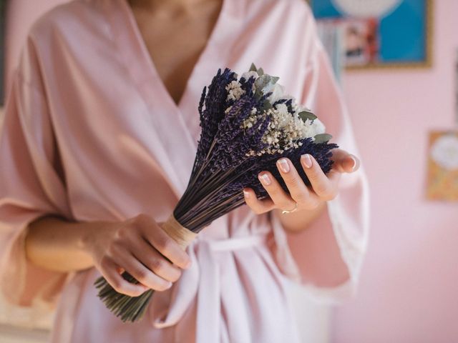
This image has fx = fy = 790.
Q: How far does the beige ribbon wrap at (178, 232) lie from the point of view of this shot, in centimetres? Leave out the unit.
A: 94.8
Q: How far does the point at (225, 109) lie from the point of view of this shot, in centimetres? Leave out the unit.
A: 85.6
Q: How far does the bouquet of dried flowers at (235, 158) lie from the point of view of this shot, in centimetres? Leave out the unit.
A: 86.3
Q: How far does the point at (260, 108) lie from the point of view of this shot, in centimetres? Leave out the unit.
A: 84.1
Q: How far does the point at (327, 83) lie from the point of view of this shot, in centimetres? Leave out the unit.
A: 120.7
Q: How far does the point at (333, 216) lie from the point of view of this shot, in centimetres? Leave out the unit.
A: 111.2
